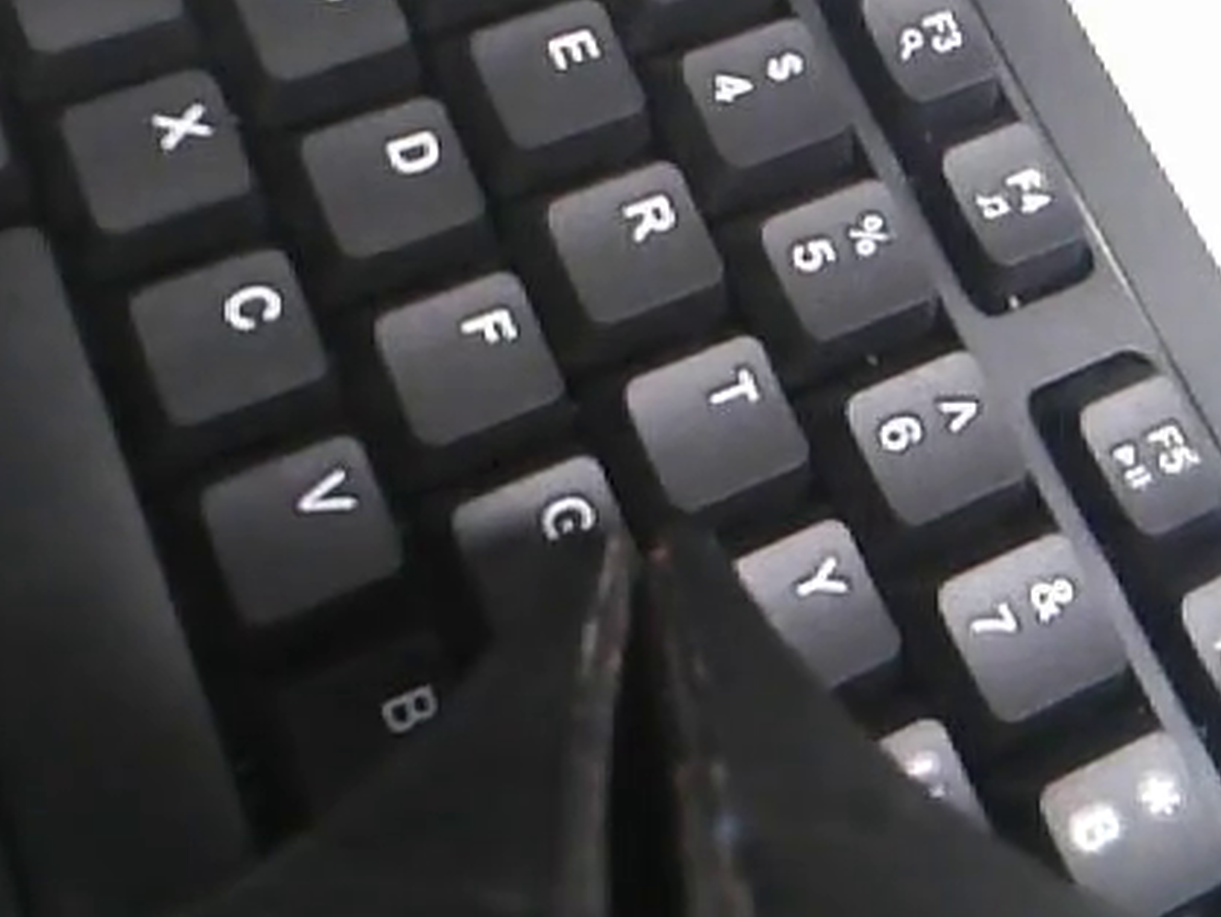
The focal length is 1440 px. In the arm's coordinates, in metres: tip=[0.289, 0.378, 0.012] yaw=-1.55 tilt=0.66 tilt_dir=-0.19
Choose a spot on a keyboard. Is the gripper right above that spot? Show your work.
Keyboard: at (325, 141)
Where the gripper would land: (621, 712)
Error right in the picture ~ -0.029 m
Error up in the picture ~ 0.052 m
Picture right, in the arm's axes = (cos(yaw), sin(yaw)) = (cos(-1.55), sin(-1.55)) = (0.021, -1.000)
Picture up, in the arm's axes = (-sin(yaw), cos(yaw)) = (1.000, 0.021)
Move = error right * picture right + error up * picture up = -0.029 * (0.021, -1.000) + 0.052 * (1.000, 0.021) = (0.051, 0.030) m
Goal = tip + move = (0.289, 0.378) + (0.051, 0.030) = (0.340, 0.408) m
Distance to move = sqrt(0.051**2 + 0.030**2) = 0.059 m
Lined up (within 0.02 m)? 0.059 >= 0.02, so no
